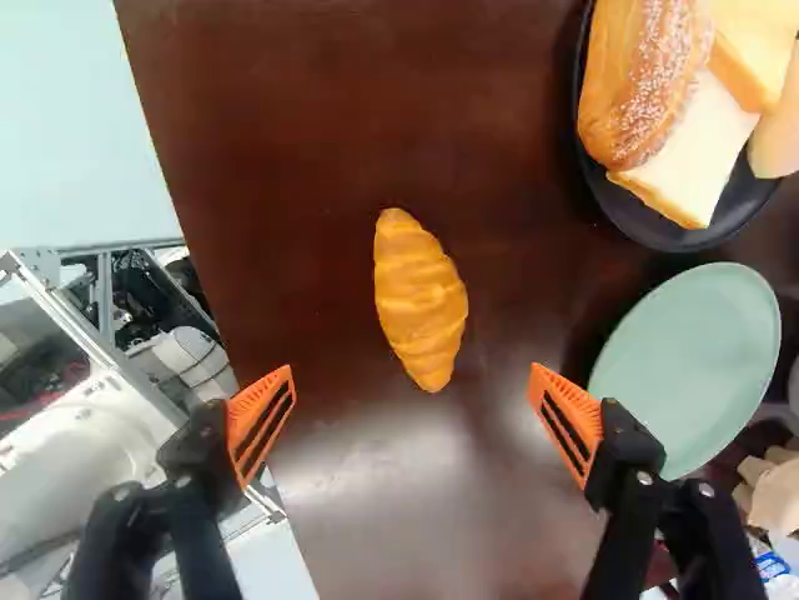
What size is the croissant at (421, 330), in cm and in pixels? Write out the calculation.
Physical size ≈ 13.0 cm
Edge pixels: (419, 223), (423, 389)
Size in pixels = sqrt((423 - 419)^2 + (389 - 223)^2) = 166 px
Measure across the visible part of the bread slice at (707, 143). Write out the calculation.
Physical size ≈ 10.6 cm
Edge pixels: (651, 207), (740, 107)
Size in pixels = sqrt((740 - 651)^2 + (207 - 107)^2) = 134 px
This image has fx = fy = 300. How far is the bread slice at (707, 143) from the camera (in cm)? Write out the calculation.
Depth = focal length * physical size / size in pixels = 300 * 10.6 / 134 = 23.7 cm
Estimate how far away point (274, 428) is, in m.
0.157
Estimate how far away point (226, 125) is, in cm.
19.4
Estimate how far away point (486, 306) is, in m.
0.266
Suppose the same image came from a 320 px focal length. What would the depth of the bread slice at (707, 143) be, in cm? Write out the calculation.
Depth = focal length * physical size / size in pixels = 320 * 10.6 / 134 = 25.3 cm
